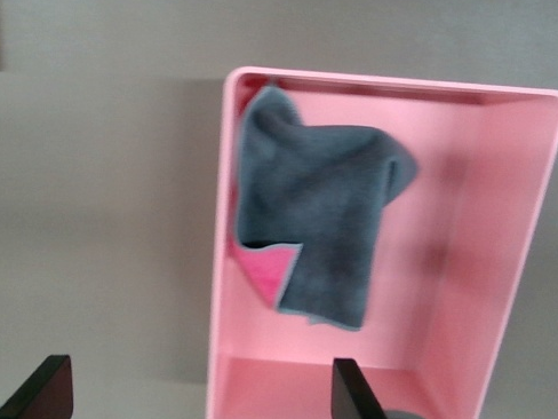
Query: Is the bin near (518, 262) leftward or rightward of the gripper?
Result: right
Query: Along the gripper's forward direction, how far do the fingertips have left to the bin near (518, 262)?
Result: roughly 18.2 centimetres
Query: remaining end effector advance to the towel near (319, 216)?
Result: roughly 26.2 centimetres
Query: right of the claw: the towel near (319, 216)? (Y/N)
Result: Y
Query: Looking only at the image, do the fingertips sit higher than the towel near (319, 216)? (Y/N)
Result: N
